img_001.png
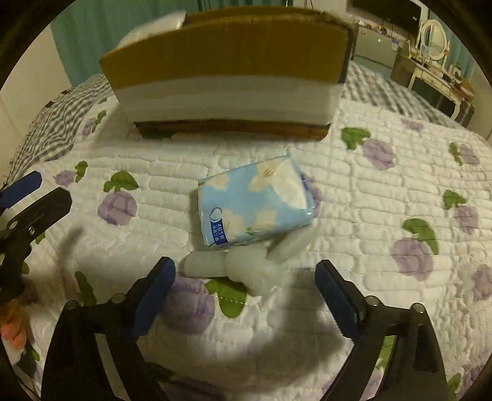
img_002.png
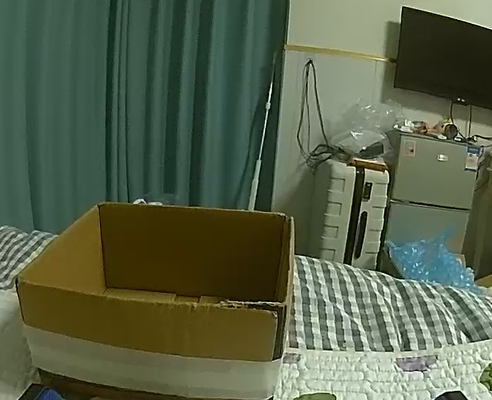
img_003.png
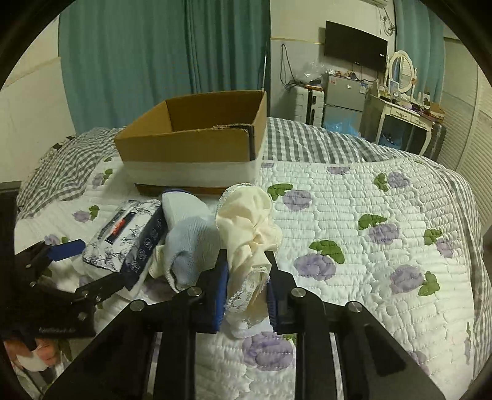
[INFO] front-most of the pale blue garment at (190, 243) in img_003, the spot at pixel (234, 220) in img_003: The spot at pixel (234, 220) in img_003
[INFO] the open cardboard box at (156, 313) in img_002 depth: 28.6 cm
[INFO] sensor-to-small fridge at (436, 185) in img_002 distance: 173.3 cm
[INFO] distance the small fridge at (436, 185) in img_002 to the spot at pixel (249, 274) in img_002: 151.0 cm
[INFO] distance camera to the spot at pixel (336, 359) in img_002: 40.0 cm
